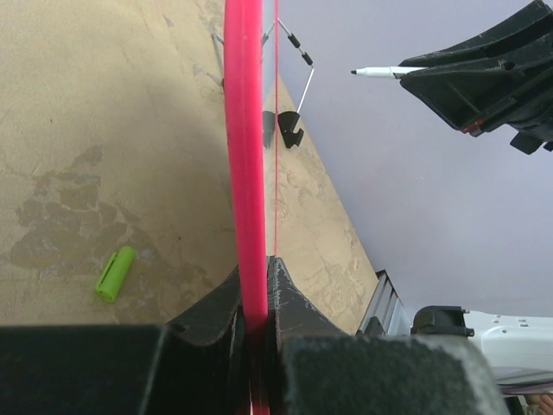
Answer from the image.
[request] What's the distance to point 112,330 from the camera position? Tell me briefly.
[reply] Roughly 39 mm.
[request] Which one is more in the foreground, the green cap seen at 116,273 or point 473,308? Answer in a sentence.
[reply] The green cap seen at 116,273 sits closer.
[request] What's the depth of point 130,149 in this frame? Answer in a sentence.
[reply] It's roughly 301 mm from the lens.
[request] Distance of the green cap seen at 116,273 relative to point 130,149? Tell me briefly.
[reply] ~121 mm
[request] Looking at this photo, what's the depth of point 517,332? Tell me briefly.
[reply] 414 mm or so.
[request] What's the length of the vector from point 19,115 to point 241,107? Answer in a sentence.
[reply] It comes to 246 mm.
